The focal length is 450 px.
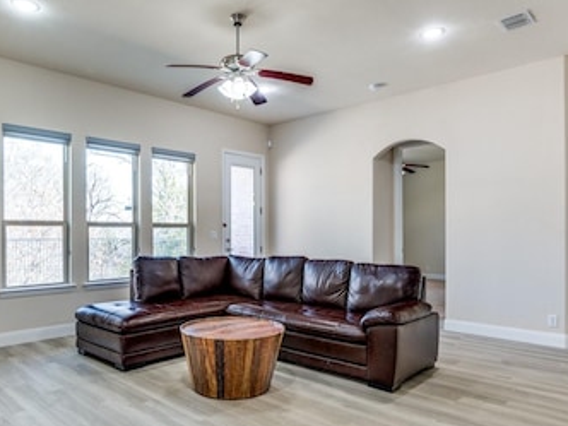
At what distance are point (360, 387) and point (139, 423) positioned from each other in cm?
170

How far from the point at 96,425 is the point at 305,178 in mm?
4993

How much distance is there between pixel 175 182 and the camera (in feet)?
20.4

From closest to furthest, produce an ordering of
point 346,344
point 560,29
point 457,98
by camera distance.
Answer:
point 346,344 < point 560,29 < point 457,98

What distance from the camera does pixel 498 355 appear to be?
14.7 ft

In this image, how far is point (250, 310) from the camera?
4.37m

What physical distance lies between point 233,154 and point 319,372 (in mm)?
3994

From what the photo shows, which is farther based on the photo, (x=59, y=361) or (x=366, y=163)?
(x=366, y=163)

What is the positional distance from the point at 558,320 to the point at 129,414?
4.39 metres

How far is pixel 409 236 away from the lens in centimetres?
1157

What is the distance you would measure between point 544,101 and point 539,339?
8.30ft

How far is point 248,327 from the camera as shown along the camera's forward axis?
3.55 meters

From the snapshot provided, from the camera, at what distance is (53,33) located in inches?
159

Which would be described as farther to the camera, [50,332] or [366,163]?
[366,163]

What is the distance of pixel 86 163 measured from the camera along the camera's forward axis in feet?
17.1

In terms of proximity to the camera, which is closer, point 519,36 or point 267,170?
point 519,36

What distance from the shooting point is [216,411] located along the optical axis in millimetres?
2934

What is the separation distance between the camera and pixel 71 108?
5.11 metres

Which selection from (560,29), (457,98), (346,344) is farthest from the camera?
(457,98)

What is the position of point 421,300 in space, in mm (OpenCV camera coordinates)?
(1231, 805, 4115)

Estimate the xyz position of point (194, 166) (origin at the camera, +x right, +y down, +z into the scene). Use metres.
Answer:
(-1.30, -0.64, 6.40)

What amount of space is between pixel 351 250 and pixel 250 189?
76.0 inches

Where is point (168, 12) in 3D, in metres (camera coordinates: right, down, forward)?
(-0.95, -1.61, 3.70)
